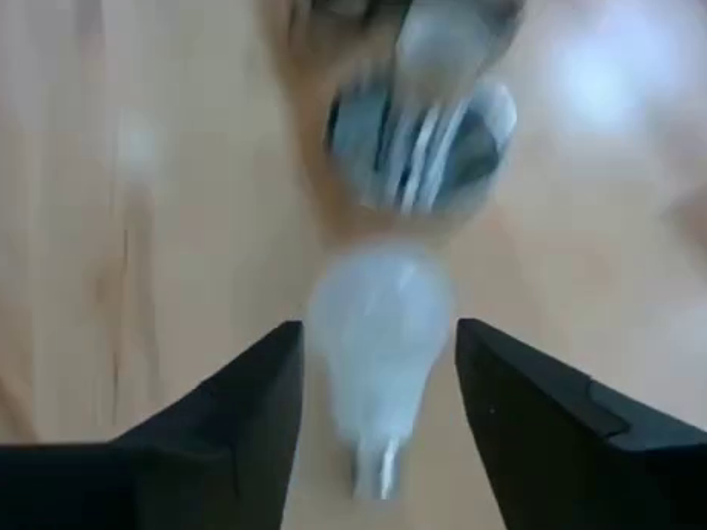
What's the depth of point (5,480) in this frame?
3.4 cm.

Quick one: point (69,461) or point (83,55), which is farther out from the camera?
Point (83,55).

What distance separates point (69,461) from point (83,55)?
30.9 cm.

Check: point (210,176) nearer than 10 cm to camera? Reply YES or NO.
NO.

